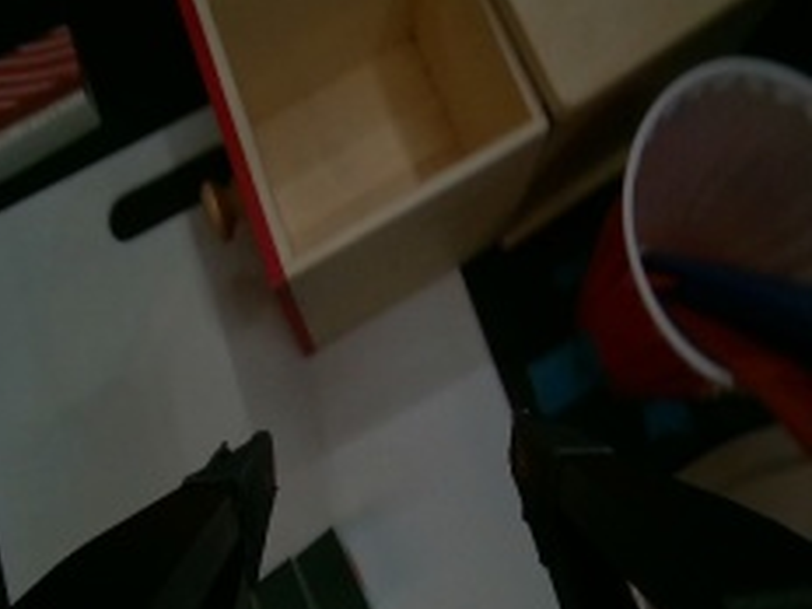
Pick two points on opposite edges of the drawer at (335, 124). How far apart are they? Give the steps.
Actual span: about 12.5 cm
Endpoints: (236, 169), (514, 45)
Span in pixels = sqrt((514 - 236)^2 + (169 - 45)^2) = 304 px
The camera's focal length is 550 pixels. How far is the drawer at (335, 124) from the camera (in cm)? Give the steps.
Depth = focal length * actual span / span in pixels = 550 * 12.5 / 304 = 22.6 cm
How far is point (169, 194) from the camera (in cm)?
32.2
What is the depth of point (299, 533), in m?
0.284
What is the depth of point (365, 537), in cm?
28.4
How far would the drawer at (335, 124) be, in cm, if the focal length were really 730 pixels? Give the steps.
Depth = focal length * actual span / span in pixels = 730 * 12.5 / 304 = 30.0 cm
